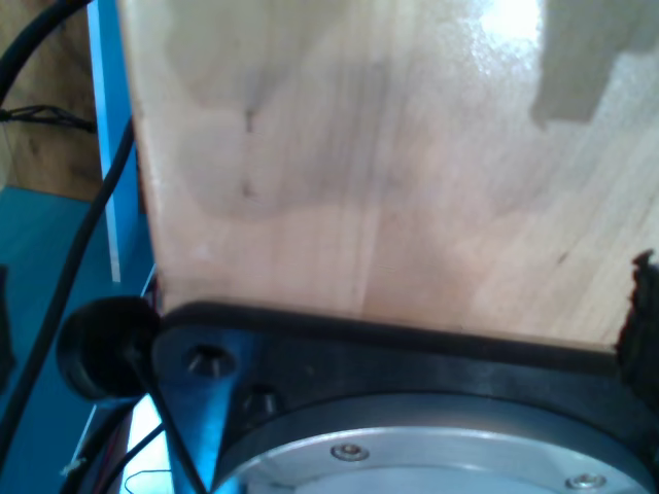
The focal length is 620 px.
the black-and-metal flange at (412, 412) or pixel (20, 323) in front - the black-and-metal flange at (412, 412)
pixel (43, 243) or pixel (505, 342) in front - pixel (505, 342)
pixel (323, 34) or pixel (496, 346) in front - pixel (323, 34)
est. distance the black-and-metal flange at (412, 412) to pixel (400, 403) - 0.3 centimetres
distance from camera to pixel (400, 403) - 13.3 centimetres
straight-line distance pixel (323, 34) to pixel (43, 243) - 120.4 centimetres
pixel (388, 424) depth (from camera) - 13.2 centimetres
